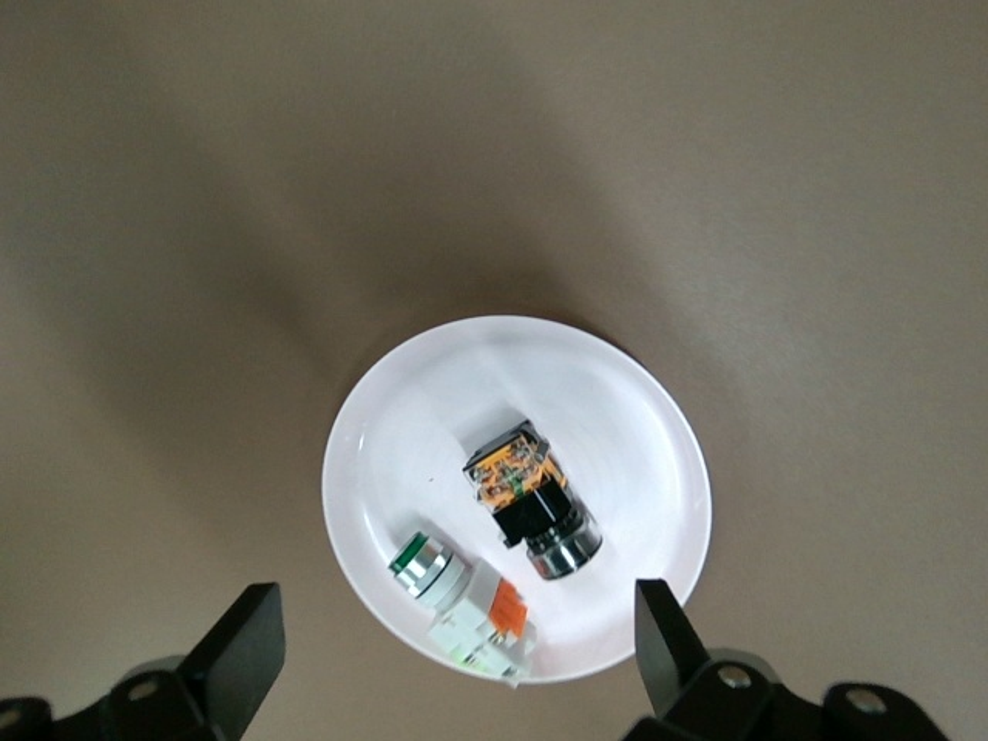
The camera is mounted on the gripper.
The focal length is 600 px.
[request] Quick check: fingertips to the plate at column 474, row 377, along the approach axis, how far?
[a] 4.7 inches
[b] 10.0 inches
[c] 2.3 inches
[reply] [a] 4.7 inches
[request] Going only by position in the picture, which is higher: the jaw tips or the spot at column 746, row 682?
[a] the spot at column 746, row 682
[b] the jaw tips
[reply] [b] the jaw tips
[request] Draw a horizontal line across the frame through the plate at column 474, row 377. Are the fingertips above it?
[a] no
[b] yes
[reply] [a] no
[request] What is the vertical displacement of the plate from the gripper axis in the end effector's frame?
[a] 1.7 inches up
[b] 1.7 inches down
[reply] [a] 1.7 inches up
